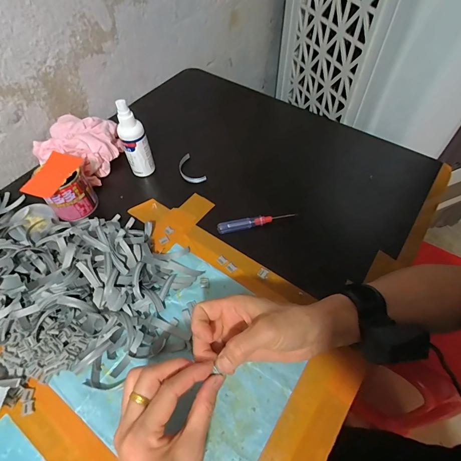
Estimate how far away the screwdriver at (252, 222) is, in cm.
45.0
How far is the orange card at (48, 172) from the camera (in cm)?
42.4
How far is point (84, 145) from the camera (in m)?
0.485
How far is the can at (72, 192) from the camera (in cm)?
44.8
